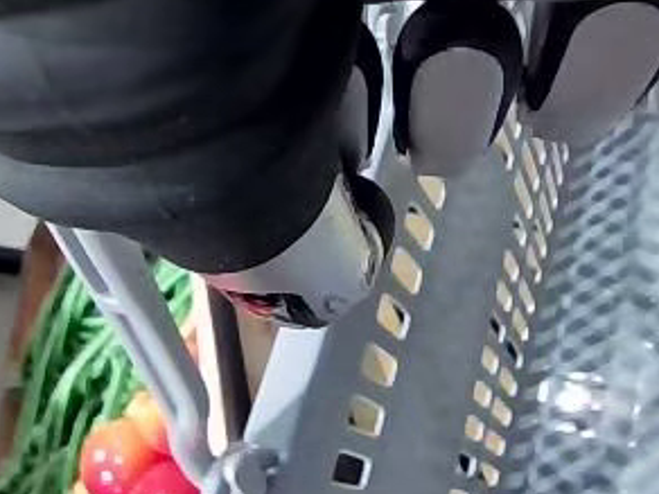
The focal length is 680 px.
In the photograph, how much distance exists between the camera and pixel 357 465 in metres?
0.18

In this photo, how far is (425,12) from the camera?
9.2 centimetres

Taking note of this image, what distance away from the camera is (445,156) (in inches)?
4.48

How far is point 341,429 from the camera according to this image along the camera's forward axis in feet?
0.55

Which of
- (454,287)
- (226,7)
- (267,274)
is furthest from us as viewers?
(454,287)

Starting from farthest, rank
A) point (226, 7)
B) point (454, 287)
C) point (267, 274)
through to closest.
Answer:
point (454, 287)
point (267, 274)
point (226, 7)

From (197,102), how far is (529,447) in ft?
0.87

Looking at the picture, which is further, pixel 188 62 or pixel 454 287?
pixel 454 287

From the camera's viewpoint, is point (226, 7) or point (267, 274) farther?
point (267, 274)

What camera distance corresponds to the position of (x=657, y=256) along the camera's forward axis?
0.985ft

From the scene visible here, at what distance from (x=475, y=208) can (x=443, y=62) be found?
0.14 m

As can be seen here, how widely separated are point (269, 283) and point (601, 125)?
2.34 inches

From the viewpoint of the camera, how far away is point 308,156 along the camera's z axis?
0.249 feet

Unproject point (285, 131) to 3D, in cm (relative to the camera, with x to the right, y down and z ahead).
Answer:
(-0.5, -1.2, 7.1)

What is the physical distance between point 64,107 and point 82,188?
0.56 inches

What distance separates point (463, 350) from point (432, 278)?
42 millimetres

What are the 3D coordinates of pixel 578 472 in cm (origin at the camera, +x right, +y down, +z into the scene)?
(10.3, 9.3, 28.4)

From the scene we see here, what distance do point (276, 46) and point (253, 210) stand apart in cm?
2.0

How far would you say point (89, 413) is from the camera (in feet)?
2.08

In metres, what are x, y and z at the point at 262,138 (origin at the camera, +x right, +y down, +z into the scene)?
(-0.007, -0.011, 0.070)

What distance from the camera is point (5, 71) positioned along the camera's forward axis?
59 mm

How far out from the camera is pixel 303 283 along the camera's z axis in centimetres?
9.6
